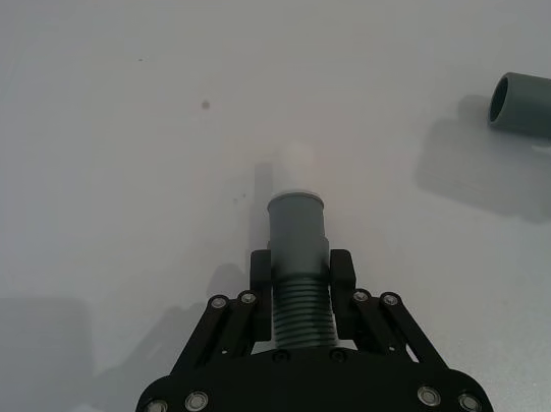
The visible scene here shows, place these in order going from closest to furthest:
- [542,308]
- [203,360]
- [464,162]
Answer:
[203,360], [542,308], [464,162]

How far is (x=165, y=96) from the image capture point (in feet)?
0.679

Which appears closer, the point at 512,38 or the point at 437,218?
the point at 437,218

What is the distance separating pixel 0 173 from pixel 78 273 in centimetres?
6.2

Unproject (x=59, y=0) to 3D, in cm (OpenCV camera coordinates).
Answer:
(-12.2, -11.6, 23.0)

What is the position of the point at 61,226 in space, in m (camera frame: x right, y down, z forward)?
(-0.092, 0.009, 0.175)

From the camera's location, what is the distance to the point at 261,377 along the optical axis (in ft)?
0.340

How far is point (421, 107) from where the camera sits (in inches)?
8.68

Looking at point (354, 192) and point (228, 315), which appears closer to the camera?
point (228, 315)

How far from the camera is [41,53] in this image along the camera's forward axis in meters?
0.212

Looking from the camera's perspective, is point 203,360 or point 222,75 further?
point 222,75

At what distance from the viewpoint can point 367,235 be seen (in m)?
0.186

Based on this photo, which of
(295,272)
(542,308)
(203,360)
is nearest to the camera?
(203,360)

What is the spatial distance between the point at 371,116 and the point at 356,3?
0.086 m

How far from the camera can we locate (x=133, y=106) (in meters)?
0.203

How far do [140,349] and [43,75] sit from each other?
0.481 ft

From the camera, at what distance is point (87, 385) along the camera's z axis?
5.92 inches

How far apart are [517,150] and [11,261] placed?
0.827 feet

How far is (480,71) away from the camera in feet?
0.777

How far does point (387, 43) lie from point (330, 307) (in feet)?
0.550

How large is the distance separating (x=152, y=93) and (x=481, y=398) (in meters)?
0.190

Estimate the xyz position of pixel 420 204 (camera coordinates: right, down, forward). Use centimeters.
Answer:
(7.1, 0.0, 19.5)

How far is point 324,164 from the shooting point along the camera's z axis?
19.9cm
